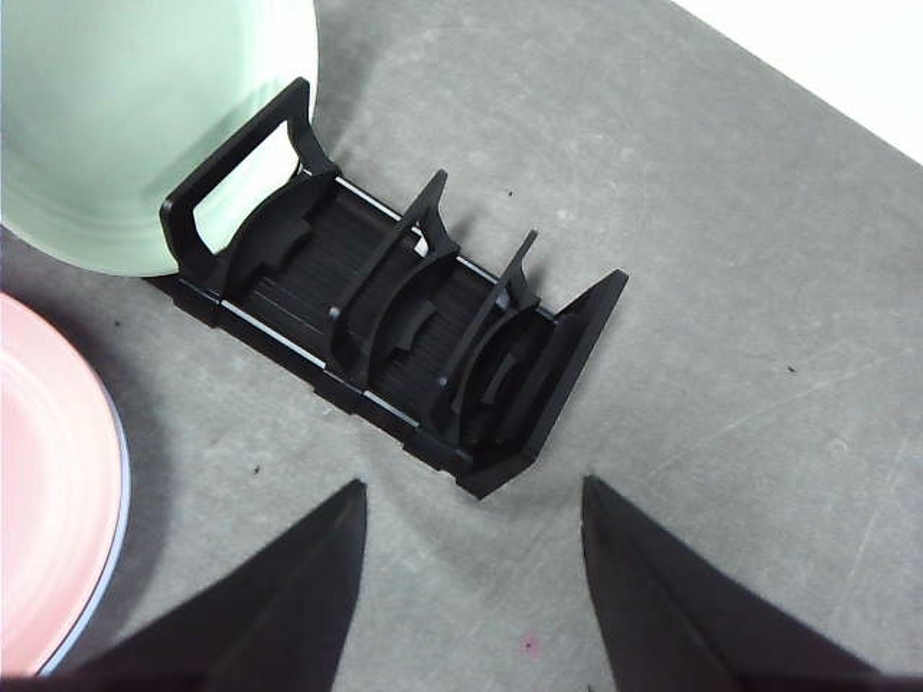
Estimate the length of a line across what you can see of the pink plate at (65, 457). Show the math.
Physical size ≈ 12.9 cm
Opposite edges: (64, 339), (64, 653)
Apparent size = 653 - 339 = 314 px
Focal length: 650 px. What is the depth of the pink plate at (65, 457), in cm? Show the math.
Distance from the camera = focal length * physical size / apparent size = 650 * 12.9 / 314 = 26.7 cm
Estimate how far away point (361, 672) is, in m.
0.29
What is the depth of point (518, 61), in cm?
48.9
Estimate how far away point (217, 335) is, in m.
0.34
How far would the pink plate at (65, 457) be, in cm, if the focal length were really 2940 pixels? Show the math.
Distance from the camera = focal length * physical size / apparent size = 2940 * 12.9 / 314 = 120.8 cm
